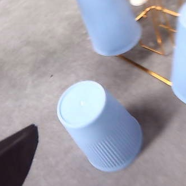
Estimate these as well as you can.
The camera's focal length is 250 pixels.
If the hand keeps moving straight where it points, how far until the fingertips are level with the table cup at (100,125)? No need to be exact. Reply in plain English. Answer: That'd be 12 cm.
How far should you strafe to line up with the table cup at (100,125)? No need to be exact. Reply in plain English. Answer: Best guess: 3 cm to the left.
